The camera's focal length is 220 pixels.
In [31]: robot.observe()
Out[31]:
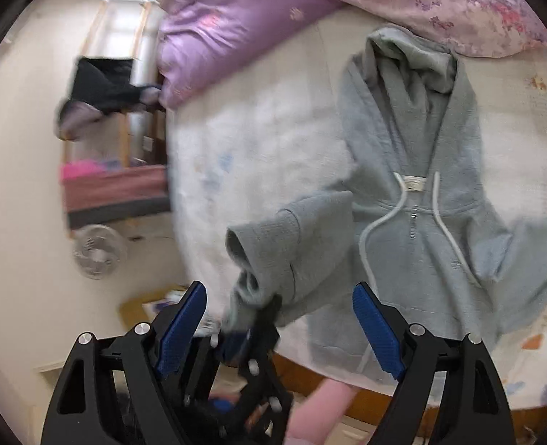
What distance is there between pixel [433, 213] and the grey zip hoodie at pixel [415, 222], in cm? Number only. 3.4
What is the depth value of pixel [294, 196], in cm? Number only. 47.9
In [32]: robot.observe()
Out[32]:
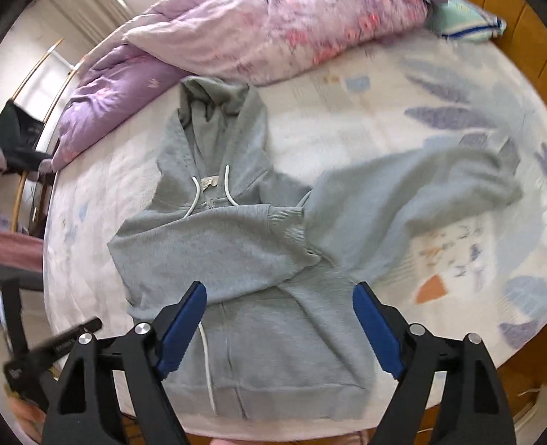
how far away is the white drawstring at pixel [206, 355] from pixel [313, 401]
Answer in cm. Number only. 18.5
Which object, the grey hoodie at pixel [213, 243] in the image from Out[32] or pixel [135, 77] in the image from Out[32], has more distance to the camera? pixel [135, 77] in the image from Out[32]
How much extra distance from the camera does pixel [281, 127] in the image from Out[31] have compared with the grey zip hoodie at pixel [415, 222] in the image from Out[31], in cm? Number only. 16.4
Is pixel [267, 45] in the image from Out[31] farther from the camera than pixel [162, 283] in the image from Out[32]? Yes.
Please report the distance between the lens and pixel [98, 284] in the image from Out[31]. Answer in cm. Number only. 118.4
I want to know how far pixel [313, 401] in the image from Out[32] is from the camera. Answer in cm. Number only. 25.1
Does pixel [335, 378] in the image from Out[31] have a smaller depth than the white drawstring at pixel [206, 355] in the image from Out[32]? No.
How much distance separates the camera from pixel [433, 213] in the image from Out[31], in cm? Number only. 28.2
